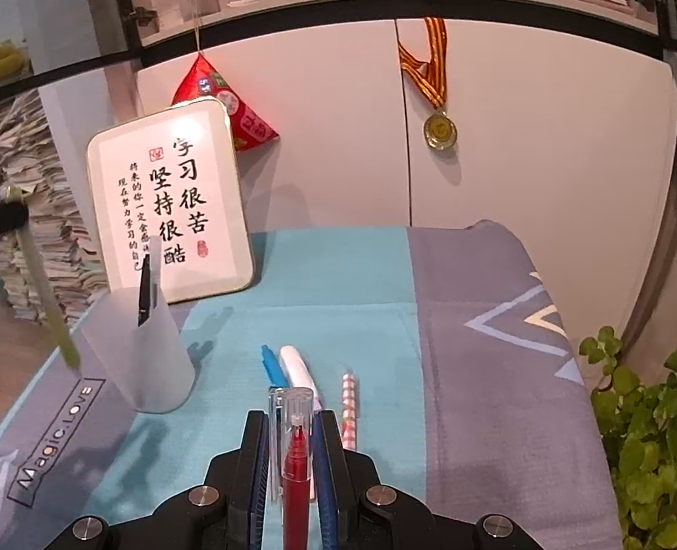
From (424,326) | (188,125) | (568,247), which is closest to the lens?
(424,326)

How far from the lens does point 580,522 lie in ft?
0.600

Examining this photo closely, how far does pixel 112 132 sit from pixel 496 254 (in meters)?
0.514

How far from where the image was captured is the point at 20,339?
4.060 ft

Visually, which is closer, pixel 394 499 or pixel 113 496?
pixel 394 499

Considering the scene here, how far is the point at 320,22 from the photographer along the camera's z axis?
1.836 feet

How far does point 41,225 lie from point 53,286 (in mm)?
275

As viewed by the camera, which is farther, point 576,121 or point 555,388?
point 576,121

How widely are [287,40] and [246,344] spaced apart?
52.0 centimetres

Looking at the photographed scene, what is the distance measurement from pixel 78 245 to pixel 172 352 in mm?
979

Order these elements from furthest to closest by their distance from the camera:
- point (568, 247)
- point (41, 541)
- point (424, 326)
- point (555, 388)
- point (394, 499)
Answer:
point (568, 247) > point (424, 326) > point (555, 388) > point (41, 541) > point (394, 499)

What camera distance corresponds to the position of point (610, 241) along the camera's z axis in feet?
2.057

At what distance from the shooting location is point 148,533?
5.5 centimetres

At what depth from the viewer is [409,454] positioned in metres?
0.254

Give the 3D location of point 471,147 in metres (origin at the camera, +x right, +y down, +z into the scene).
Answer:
(0.235, -0.225, 0.615)

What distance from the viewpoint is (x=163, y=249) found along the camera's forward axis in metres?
0.428

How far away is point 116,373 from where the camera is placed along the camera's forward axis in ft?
0.883

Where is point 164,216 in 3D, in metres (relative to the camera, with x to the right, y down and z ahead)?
(-0.206, -0.074, 0.424)

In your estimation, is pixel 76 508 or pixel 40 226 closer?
pixel 76 508

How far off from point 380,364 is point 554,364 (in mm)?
166

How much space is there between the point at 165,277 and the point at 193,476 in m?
0.262

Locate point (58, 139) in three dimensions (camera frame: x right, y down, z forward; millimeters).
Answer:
(-632, -345, 679)

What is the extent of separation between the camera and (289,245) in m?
0.531
